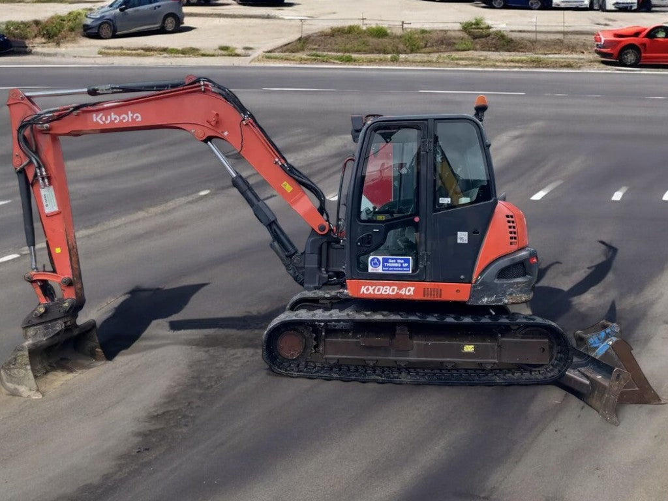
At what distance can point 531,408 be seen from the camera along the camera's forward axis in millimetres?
9422

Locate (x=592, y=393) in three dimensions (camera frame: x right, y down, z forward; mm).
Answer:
(2850, 1578, 9430)

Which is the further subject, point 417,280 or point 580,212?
point 580,212

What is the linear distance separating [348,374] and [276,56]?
81.8 ft

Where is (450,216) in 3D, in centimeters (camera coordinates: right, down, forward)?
(132, -38, 970)

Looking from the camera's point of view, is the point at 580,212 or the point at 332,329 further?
the point at 580,212

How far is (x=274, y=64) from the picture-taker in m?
32.1

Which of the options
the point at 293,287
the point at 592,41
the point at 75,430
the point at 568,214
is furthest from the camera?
the point at 592,41

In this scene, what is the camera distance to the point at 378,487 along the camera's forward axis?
26.0ft

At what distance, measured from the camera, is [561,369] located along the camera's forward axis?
32.4 feet

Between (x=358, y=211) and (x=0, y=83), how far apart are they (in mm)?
22252

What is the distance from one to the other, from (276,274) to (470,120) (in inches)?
203

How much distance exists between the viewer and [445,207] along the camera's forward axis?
969 cm

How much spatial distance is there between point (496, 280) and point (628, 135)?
1355 cm

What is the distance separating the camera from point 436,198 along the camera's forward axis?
9.64 metres

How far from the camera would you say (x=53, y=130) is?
33.6 ft

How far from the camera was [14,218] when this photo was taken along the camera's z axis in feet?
54.4

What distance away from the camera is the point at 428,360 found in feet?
33.4

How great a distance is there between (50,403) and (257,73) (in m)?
21.6

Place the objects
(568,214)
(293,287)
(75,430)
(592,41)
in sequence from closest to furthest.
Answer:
1. (75,430)
2. (293,287)
3. (568,214)
4. (592,41)

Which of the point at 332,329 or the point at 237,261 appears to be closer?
the point at 332,329

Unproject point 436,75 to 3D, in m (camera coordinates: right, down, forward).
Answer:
(3.57, -6.08, 29.70)

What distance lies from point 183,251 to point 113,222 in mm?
2255
